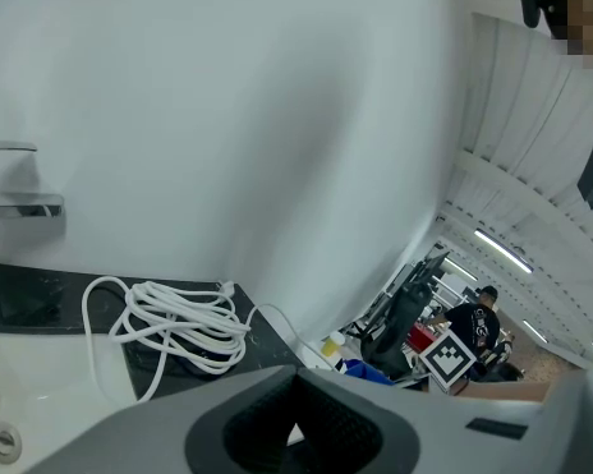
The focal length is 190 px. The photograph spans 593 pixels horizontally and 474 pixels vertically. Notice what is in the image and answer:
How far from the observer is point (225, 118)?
480 mm

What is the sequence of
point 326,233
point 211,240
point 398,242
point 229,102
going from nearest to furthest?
point 229,102 → point 211,240 → point 326,233 → point 398,242

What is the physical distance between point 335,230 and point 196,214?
33.39 inches

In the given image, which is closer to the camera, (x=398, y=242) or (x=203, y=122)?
(x=203, y=122)

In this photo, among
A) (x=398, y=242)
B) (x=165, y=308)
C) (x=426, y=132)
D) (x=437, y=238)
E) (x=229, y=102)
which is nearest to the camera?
(x=165, y=308)

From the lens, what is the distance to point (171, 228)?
1.670ft

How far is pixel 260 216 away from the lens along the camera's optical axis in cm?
73.0

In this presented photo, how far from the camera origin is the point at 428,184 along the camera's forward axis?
240.3 cm

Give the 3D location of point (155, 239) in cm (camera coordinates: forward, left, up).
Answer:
(48.5, 40.2, 0.6)

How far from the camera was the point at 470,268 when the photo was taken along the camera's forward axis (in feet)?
16.933

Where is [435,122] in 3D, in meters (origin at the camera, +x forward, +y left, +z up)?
(1.516, -1.278, 1.142)

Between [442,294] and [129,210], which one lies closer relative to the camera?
[129,210]

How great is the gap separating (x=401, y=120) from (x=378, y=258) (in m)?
1.691

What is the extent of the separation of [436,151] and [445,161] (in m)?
0.774

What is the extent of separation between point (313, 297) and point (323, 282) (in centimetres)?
14.5

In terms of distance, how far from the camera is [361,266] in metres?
2.005

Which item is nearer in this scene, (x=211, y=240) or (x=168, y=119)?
(x=168, y=119)

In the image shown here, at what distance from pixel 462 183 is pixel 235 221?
4754mm

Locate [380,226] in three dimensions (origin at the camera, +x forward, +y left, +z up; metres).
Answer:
(1.769, -0.794, 0.114)

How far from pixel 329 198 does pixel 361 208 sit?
416mm

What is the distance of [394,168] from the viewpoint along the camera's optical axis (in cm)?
135.9

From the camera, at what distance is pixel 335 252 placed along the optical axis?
1.365 metres

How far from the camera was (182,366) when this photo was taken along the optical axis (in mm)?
321
